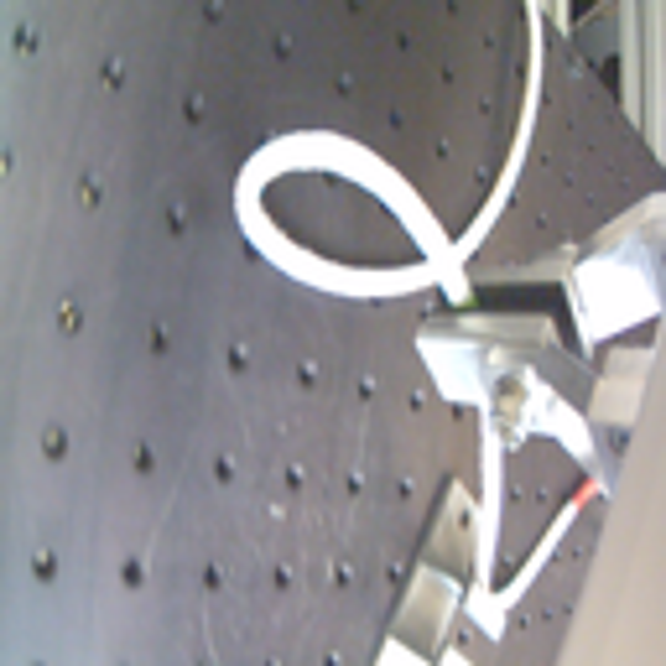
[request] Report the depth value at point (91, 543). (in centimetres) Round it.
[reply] ~13 centimetres
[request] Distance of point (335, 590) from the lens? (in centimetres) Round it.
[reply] ~18 centimetres
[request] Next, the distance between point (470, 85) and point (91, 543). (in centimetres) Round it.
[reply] ~19 centimetres
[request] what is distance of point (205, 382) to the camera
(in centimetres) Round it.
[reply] ~15 centimetres
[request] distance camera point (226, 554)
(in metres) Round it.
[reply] ~0.16 metres
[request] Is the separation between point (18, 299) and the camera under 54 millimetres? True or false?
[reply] False
